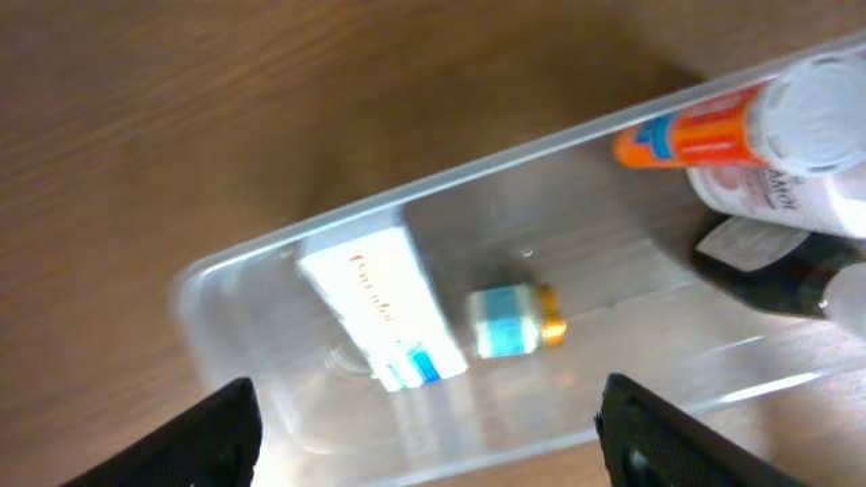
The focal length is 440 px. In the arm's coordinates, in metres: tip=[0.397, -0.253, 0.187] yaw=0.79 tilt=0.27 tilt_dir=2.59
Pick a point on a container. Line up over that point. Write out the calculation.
Container: pixel (782, 126)
Where the gripper would land: (451, 238)
Error right in the image ≈ 0.099 m
Error up in the image ≈ 0.062 m
Image right, in the arm's axes = (cos(yaw), sin(yaw)) = (cos(0.79), sin(0.79)) = (0.704, 0.710)
Image up, in the arm's axes = (-sin(yaw), cos(yaw)) = (-0.710, 0.704)
Move = error right · image right + error up · image up = 0.099 · (0.704, 0.710) + 0.062 · (-0.710, 0.704) = (0.026, 0.114) m
New position = tip + move = (0.397, -0.253) + (0.026, 0.114) = (0.423, -0.139) m
Length of the move = √(0.026² + 0.114²) = 0.117 m
Lined up before moving (within 0.02 m)? 0.117 ≥ 0.02, so no
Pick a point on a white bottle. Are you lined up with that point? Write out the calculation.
White bottle: pixel (813, 203)
Where the gripper would land: (451, 238)
Error right in the image ≈ 0.150 m
Error up in the image ≈ 0.035 m
Image right, in the arm's axes = (cos(yaw), sin(yaw)) = (cos(0.79), sin(0.79)) = (0.704, 0.710)
Image up, in the arm's axes = (-sin(yaw), cos(yaw)) = (-0.710, 0.704)
Move = error right · image right + error up · image up = 0.150 · (0.704, 0.710) + 0.035 · (-0.710, 0.704) = (0.081, 0.131) m
New position = tip + move = (0.397, -0.253) + (0.081, 0.131) = (0.478, -0.122) m
Length of the move = √(0.081² + 0.131²) = 0.154 m
Lined up (within 0.02 m)? 0.154 ≥ 0.02, so no
